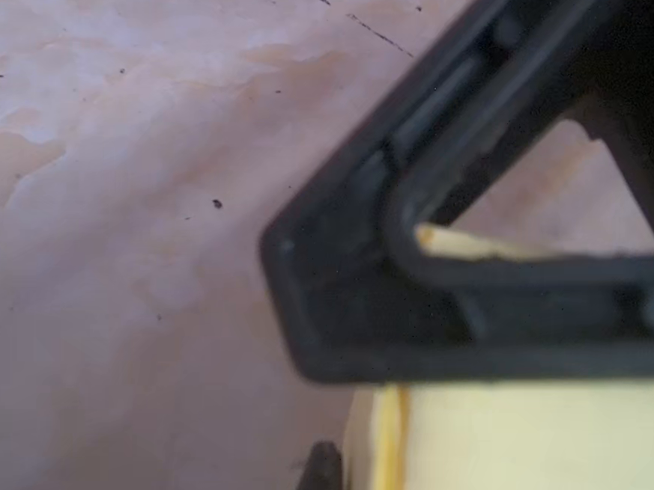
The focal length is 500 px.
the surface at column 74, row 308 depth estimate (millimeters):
158
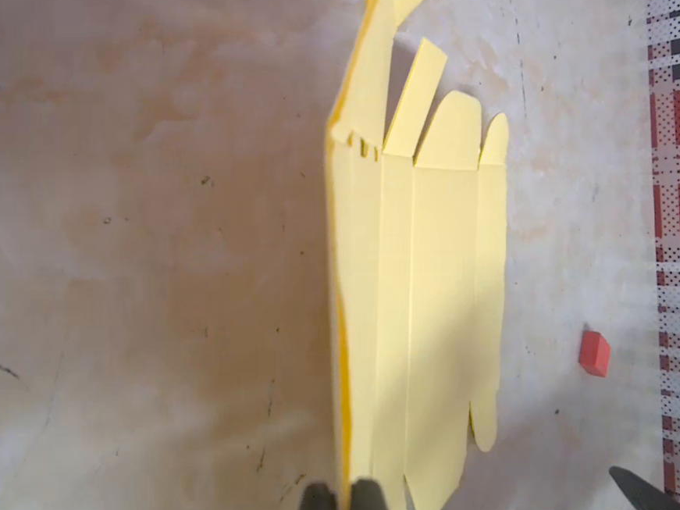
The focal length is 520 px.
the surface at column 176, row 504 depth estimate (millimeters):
207
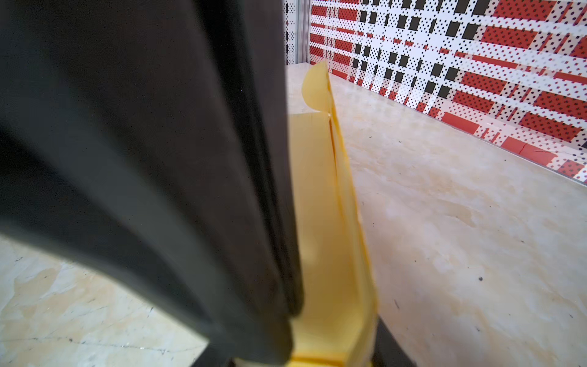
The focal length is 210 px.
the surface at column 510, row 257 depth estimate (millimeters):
197
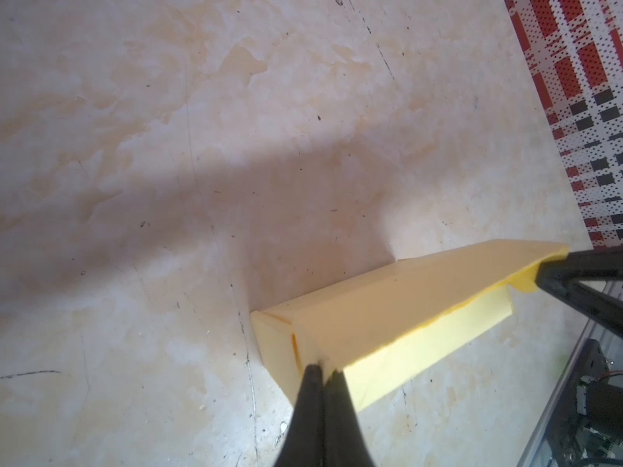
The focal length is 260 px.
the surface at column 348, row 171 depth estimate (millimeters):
258
